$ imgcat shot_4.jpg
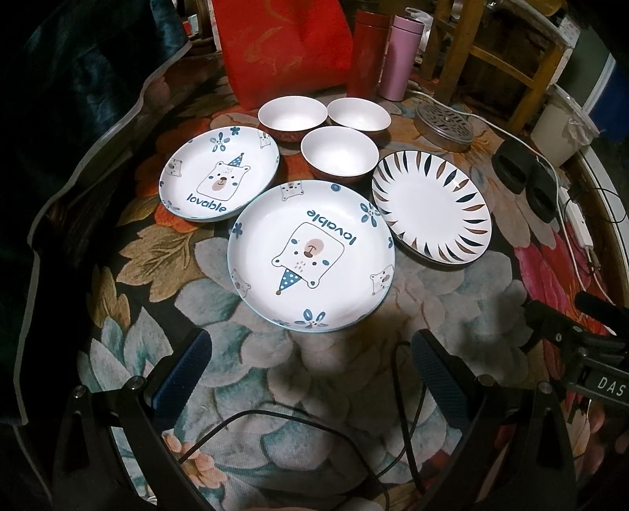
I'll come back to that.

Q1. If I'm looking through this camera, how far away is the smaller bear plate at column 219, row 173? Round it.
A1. ~33 centimetres.

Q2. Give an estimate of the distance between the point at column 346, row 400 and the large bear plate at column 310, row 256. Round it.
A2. ~17 centimetres.

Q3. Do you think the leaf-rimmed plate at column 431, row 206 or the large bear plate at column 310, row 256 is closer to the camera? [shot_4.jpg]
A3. The large bear plate.

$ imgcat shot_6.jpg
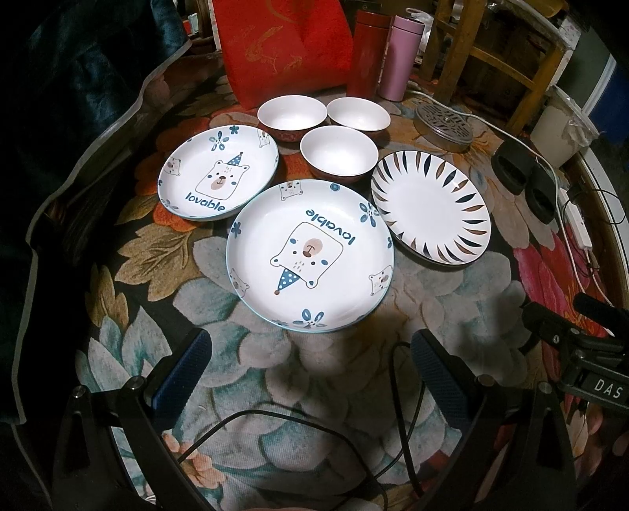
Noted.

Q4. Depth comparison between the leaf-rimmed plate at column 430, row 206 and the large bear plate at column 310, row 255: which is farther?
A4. The leaf-rimmed plate.

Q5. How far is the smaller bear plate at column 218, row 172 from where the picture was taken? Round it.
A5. ~33 centimetres.

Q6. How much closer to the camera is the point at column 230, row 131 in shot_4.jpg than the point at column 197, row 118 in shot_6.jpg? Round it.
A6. 6 centimetres.

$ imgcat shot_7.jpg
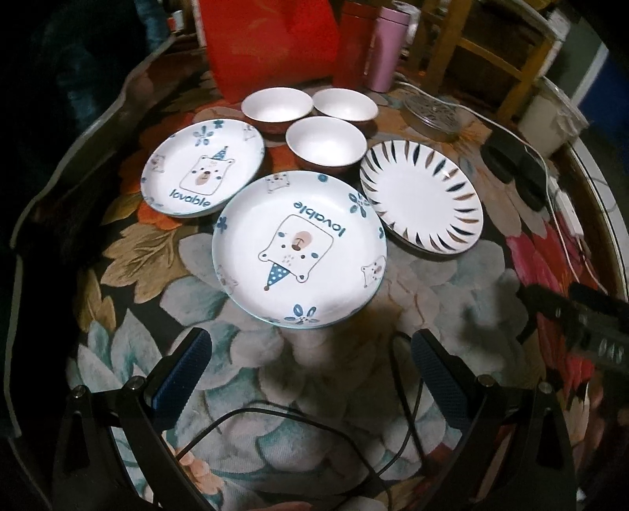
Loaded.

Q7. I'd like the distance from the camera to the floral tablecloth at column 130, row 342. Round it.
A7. ~22 centimetres.

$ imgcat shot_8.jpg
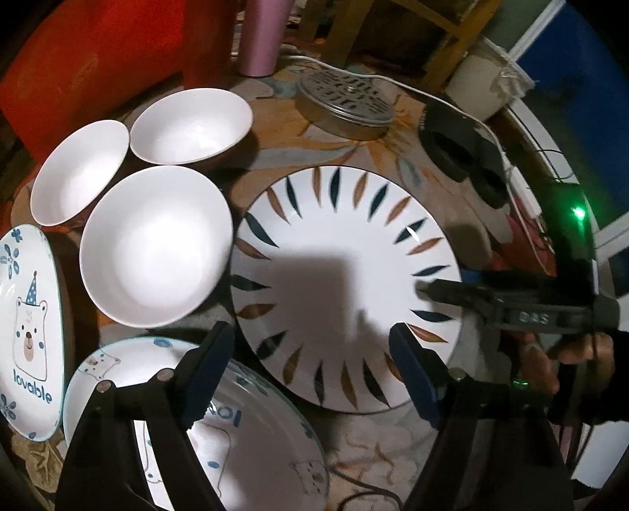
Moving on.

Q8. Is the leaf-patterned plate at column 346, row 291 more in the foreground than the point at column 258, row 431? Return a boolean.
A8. False

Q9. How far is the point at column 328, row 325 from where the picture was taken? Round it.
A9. ~18 centimetres.

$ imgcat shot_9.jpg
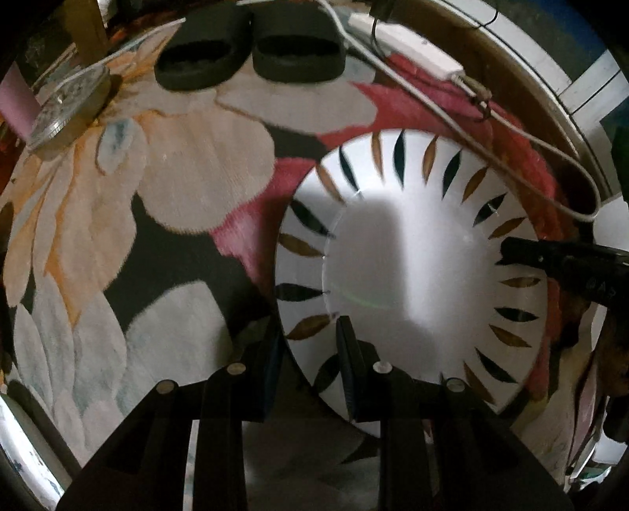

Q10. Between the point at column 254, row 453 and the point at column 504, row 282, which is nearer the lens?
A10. The point at column 254, row 453.

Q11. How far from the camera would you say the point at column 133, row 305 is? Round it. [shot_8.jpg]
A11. ~12 centimetres.

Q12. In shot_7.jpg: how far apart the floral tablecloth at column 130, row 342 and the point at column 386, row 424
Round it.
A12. ~31 centimetres.

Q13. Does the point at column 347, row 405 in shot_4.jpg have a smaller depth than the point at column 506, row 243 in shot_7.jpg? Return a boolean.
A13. True

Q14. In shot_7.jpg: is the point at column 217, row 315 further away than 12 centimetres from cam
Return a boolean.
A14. True

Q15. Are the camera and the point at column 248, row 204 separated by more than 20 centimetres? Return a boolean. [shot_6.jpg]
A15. True

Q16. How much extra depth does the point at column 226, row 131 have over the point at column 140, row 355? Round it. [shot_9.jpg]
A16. ~4 centimetres.

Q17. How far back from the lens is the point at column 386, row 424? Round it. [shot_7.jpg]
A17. ~21 centimetres.

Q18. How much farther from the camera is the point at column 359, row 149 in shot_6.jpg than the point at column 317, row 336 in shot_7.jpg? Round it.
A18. 8 centimetres.

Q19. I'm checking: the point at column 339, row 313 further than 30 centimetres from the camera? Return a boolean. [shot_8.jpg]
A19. False

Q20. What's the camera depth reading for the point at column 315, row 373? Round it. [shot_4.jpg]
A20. ~24 centimetres.

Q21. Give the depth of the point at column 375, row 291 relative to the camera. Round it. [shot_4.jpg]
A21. ~26 centimetres.

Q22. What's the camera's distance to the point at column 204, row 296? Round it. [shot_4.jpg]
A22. ~27 centimetres.

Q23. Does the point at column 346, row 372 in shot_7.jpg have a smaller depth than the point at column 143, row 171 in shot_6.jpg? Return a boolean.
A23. True

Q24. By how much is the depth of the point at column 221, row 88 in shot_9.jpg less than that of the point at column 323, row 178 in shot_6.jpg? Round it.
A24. 13 centimetres.

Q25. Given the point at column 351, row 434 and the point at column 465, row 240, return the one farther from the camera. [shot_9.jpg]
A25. The point at column 465, row 240.

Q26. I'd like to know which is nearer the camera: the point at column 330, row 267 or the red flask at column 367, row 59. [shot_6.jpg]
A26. The point at column 330, row 267.

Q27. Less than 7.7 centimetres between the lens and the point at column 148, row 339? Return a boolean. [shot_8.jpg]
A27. False

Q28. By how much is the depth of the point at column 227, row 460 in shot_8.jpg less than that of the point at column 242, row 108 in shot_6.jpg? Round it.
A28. 30 centimetres.

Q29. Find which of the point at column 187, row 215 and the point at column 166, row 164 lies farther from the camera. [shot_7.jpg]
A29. The point at column 166, row 164.

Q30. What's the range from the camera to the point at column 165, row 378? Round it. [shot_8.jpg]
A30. ~7 centimetres.

